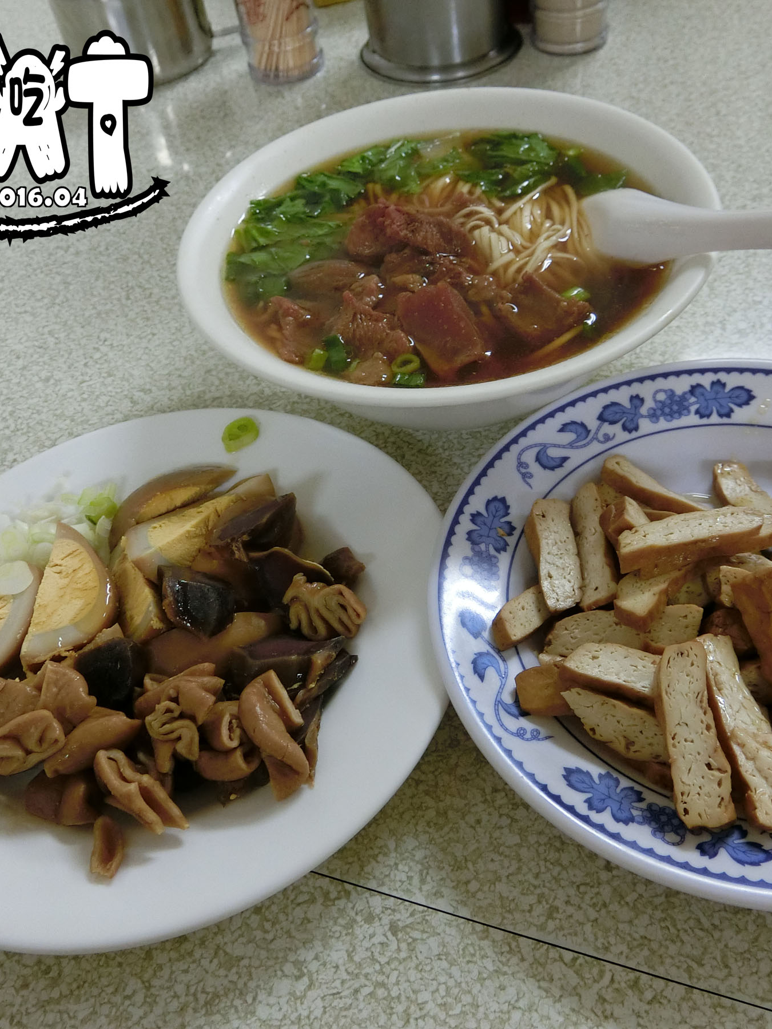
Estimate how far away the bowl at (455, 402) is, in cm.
39.7
